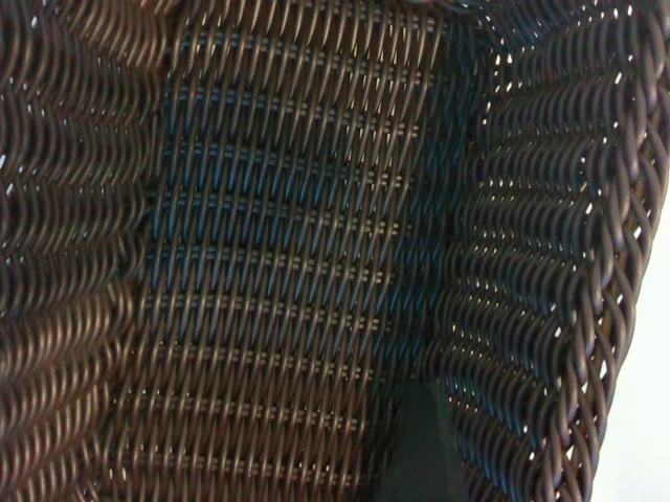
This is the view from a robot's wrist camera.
- Find the distance between point <213, 191> and the basket floor located at <271, 271>.
- 0.044 meters.
- What's the z-distance of point <290, 407> from the camera?
- 0.248 meters.
- Please tell me the depth of the basket floor located at <271, 271> as seen from the camera.
- 0.244 meters.
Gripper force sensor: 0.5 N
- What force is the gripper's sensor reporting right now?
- 0.5 N
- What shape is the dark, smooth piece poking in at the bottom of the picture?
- A tapered wedge
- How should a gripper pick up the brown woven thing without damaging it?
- Grip it gently by its thick braided rim and avoid snagging the woven strands.
- How far does the camera sit from point <244, 104>?
- 0.236 meters.
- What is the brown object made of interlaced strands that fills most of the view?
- Basket
